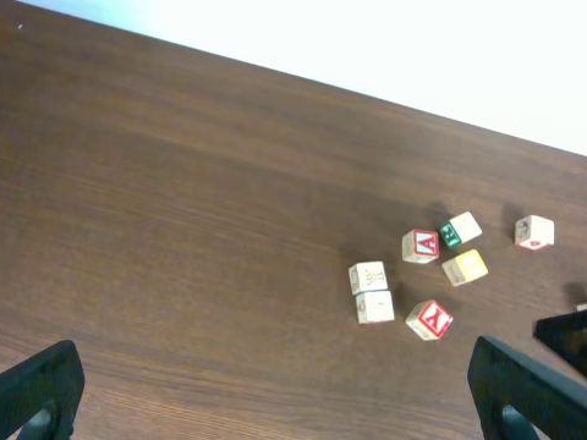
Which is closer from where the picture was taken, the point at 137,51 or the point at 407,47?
the point at 407,47

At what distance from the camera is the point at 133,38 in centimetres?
52.3

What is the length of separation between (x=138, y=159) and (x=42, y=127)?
0.121m

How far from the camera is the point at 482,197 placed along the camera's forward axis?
530 mm

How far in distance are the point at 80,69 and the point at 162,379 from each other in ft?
1.289

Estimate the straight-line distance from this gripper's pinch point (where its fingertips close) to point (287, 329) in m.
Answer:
0.342

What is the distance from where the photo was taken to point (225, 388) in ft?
1.297

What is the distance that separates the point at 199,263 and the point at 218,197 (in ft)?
0.269

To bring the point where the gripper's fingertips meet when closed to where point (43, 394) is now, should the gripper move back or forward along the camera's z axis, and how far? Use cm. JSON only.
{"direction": "back", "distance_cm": 1.8}

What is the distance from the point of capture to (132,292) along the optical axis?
0.410m

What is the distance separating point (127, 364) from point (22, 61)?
398mm

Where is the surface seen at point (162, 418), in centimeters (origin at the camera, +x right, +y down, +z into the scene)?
(-12.7, 19.2, 37.6)

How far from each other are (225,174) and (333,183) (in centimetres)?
13.3

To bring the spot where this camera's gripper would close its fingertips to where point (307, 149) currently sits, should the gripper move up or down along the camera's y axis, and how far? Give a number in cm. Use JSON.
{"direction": "up", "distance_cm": 12.4}

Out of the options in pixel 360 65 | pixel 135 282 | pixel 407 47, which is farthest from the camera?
pixel 360 65

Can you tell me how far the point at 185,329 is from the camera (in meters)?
0.408

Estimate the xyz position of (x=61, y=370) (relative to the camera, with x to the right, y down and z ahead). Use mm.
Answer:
(-50, 33, 84)

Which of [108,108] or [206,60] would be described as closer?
[108,108]

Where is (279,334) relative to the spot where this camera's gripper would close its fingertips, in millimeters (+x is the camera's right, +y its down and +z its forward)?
(-11, 88, 328)

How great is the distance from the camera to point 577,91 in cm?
48.4

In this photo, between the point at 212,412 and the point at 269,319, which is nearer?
the point at 212,412

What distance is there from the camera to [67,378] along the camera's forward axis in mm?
86

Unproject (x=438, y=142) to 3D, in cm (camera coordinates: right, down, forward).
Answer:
(19.7, -10.6, 54.9)

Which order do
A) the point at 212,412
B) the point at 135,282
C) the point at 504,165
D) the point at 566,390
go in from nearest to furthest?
1. the point at 566,390
2. the point at 212,412
3. the point at 135,282
4. the point at 504,165

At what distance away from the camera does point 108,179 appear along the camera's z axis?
449 millimetres

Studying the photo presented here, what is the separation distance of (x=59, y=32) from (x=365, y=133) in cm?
42.5

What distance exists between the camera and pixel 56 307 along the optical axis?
39.2cm
